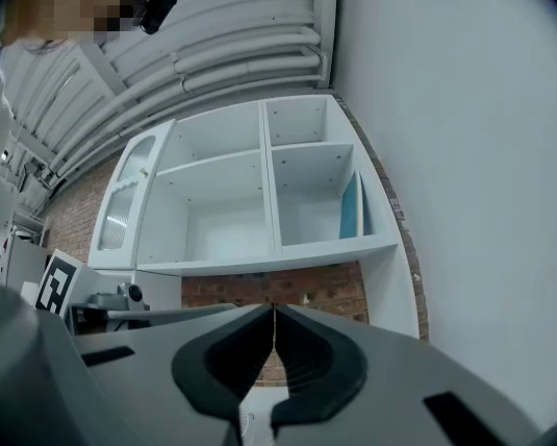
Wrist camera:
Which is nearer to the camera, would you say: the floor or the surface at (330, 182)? No floor visible
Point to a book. (350, 206)
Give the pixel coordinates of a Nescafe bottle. Not found
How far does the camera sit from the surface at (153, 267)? Around 34.9 centimetres
